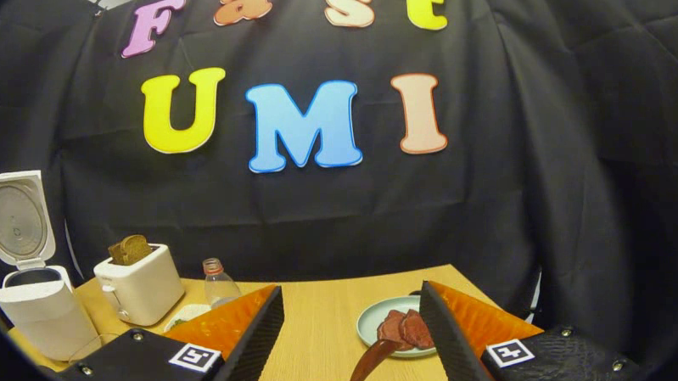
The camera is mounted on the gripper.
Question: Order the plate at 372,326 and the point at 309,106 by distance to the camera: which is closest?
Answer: plate at 372,326

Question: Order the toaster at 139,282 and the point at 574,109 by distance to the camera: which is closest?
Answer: toaster at 139,282

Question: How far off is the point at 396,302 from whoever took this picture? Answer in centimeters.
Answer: 54.9

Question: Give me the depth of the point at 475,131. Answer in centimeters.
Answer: 82.4

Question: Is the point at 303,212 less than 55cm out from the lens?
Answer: Nope

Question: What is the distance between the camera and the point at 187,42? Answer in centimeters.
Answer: 76.7

